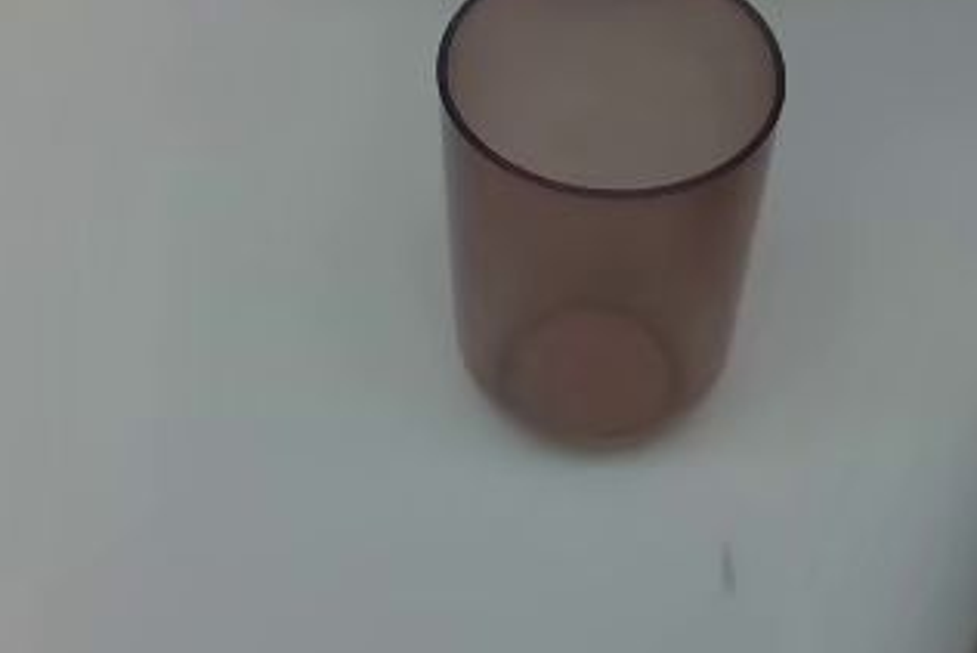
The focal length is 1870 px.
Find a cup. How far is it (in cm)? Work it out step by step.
Pixel: (610, 88)
Opposite edges: (449, 201), (759, 201)
Span in the image = 759 - 449 = 310 px
Real span: about 6.3 cm
Distance from the camera = focal length * real span / span in the image = 1870 * 6.3 / 310 = 38.0 cm
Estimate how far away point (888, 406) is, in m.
0.449
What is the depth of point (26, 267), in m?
0.459
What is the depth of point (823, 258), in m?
0.474
